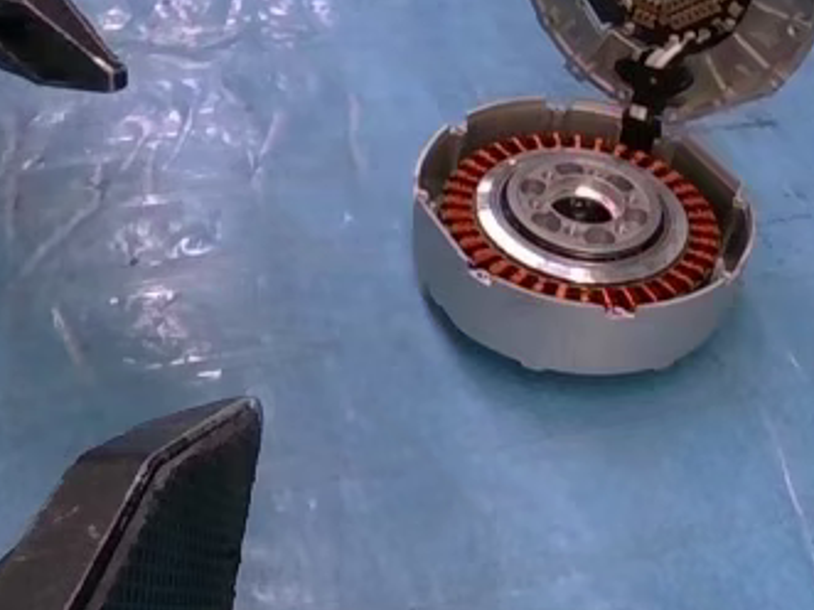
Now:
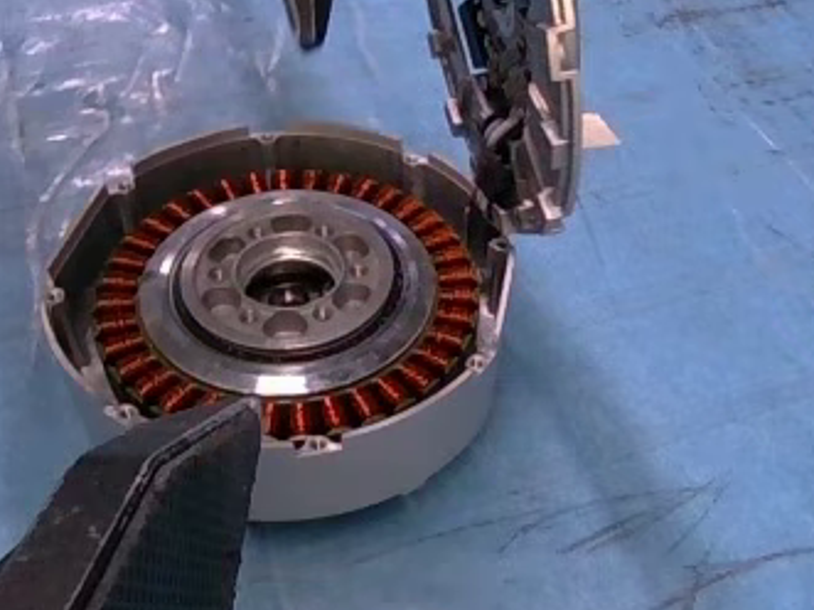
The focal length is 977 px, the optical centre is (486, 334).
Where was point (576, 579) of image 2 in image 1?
out of view
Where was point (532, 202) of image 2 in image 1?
moved
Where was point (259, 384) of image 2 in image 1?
hidden
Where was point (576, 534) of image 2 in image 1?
out of view
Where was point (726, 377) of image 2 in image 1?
[642, 510]
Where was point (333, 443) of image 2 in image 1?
hidden
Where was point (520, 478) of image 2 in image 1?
[418, 597]
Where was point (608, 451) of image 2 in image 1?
[510, 577]
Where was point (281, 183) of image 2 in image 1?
moved
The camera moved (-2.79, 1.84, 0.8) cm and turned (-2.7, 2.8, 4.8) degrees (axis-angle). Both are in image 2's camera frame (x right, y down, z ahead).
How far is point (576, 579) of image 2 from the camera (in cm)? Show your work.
Same point in image 1: out of view, so can't triangulate
Depth by eye ≈ 19.1 cm
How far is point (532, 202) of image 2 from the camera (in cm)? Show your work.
Same point in image 1: it moved, so can't triangulate
Depth by eye ≈ 18.6 cm
